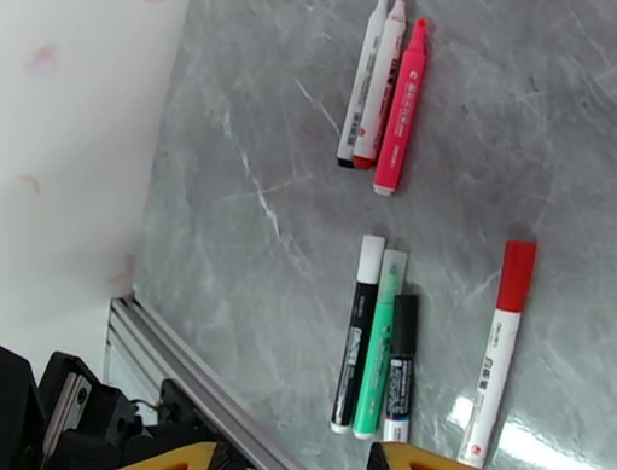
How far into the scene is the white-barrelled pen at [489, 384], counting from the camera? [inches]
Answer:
About 10.4 inches
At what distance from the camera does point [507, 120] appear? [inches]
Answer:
About 11.0 inches
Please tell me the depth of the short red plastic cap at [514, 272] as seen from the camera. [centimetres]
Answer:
About 25.9 centimetres
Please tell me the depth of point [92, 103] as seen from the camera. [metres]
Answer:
About 0.626 metres
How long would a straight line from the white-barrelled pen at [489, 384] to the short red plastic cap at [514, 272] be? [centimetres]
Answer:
About 6.4 centimetres
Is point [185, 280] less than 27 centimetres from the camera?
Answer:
No
